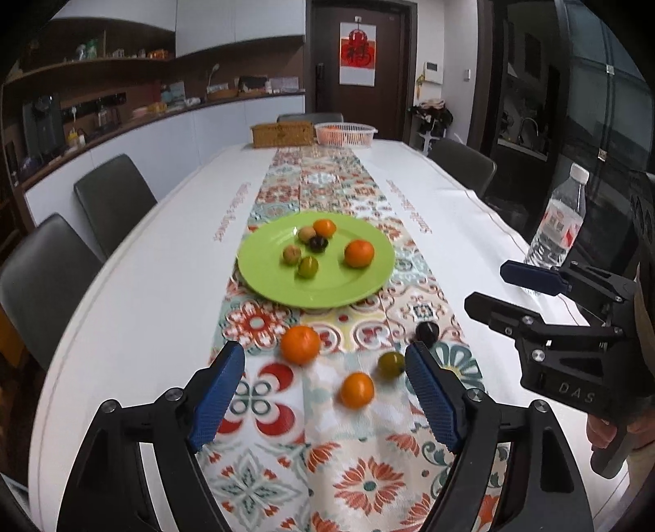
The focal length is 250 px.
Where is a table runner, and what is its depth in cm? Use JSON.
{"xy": [348, 442], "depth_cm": 18.2}
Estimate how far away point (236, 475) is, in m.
0.154
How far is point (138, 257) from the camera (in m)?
0.378
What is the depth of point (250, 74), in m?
1.521
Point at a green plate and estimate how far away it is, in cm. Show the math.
Location: (283, 282)
Edges: (236, 260), (395, 260)
Apparent span = 395 − 236 = 159 px
Actual span ≈ 21.8 cm
Distance from the camera = focal length × actual span / apparent span = 250 × 21.8 / 159 = 34.3 cm
